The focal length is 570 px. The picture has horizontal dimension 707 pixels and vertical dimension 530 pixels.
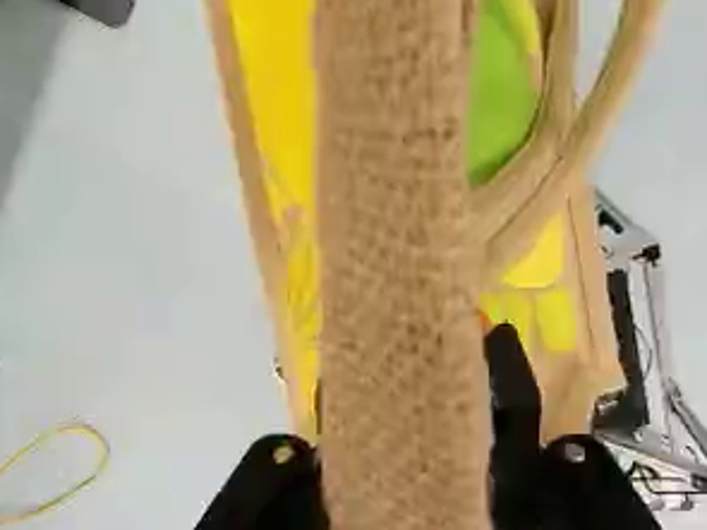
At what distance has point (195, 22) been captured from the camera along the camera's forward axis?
3.635 ft

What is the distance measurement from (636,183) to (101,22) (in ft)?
3.90

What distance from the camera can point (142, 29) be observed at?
1.12 metres

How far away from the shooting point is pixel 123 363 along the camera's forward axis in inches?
58.66

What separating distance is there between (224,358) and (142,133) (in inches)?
22.97

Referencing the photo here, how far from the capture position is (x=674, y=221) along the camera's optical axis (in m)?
1.33

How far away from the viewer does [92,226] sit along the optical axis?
4.317 ft

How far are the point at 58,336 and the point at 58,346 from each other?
27 mm

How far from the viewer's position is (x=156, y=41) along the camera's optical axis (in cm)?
112.7

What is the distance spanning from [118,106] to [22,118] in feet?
0.62

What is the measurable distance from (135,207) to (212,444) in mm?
690

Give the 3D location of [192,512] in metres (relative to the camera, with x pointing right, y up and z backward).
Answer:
(-0.442, -0.683, -1.735)

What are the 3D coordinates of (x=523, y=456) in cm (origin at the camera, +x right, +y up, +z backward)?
(3.8, -4.2, -12.8)

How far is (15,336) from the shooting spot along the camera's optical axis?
1.45m

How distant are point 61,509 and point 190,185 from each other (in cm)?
103.7

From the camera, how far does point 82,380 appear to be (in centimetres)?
151.2

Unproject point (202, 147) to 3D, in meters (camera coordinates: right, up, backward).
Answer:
(-0.316, 0.253, -1.228)

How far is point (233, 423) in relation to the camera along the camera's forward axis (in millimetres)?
1584
